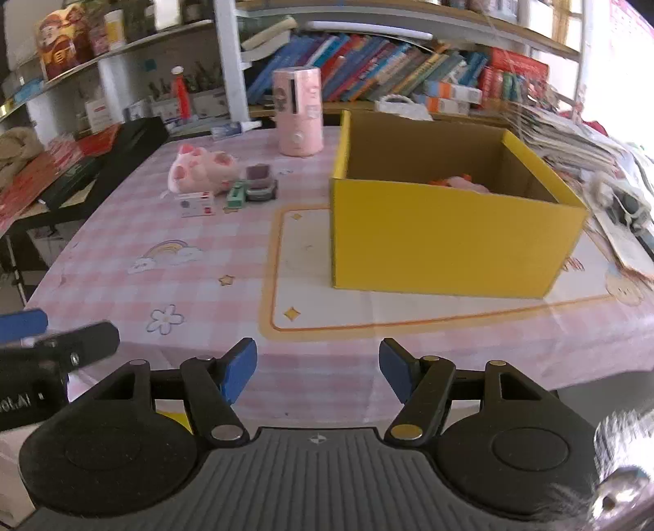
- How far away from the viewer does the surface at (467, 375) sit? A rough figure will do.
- 8 cm
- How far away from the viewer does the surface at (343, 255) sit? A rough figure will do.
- 27 cm
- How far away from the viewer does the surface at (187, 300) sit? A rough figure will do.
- 30 cm
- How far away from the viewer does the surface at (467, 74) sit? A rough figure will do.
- 63 cm
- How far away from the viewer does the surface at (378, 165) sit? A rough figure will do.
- 42 cm
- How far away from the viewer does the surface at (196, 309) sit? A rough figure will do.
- 29 cm
